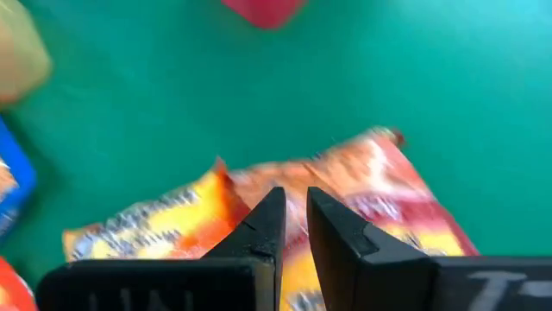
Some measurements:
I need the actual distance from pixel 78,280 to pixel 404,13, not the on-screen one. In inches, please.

10.1 in

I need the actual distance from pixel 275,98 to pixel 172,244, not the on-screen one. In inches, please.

5.1 in

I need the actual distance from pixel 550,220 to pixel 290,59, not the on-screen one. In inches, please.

8.0 in

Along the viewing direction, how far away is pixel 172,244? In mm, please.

179 mm

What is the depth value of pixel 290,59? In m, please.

0.228 m

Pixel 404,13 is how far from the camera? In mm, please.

220 mm

